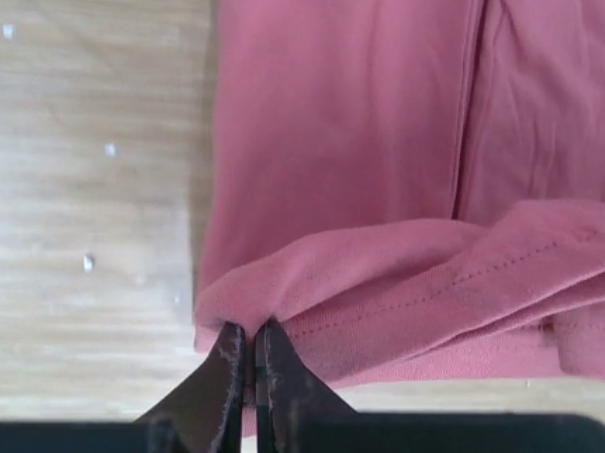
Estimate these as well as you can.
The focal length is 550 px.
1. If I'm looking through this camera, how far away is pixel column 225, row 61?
23.6 cm
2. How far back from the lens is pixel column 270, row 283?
15.1 cm
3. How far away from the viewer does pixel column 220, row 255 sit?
25.3 cm
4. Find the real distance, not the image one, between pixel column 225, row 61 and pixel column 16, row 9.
8.5 cm
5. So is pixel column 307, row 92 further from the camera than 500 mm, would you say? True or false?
false
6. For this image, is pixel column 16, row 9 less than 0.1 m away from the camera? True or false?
false
